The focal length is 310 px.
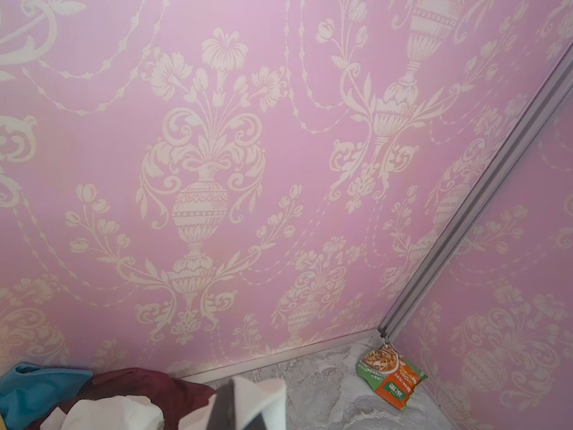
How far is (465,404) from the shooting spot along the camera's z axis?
78.5 centimetres

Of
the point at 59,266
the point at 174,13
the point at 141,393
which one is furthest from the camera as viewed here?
the point at 141,393

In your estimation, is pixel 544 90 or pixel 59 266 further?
pixel 544 90

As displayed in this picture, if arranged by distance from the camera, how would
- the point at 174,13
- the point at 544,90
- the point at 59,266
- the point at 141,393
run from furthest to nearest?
the point at 544,90 > the point at 141,393 > the point at 59,266 > the point at 174,13

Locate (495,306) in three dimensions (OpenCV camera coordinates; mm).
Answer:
(432, 183, 729)

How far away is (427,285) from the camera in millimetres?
840

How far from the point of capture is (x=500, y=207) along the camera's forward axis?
0.715 metres

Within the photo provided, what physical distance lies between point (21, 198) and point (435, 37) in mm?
554

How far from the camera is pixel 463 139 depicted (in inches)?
24.26

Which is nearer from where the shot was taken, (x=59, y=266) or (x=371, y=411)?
(x=59, y=266)

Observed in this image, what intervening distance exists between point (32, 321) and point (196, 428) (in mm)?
434

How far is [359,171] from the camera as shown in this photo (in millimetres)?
535

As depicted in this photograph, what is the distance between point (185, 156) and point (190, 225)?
4.03 inches

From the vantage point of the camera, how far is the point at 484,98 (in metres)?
0.578

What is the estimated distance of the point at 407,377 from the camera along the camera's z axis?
777mm

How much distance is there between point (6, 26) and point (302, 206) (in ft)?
1.353

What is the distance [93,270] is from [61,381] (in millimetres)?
220

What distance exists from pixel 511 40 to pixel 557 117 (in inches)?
7.73

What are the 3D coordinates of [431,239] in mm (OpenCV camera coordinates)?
(326, 56, 780)

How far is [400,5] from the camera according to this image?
40.6 cm

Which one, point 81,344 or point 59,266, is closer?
point 59,266

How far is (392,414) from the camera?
708 mm

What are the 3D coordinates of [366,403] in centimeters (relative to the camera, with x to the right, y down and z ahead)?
(16.9, 39.2, 71.2)
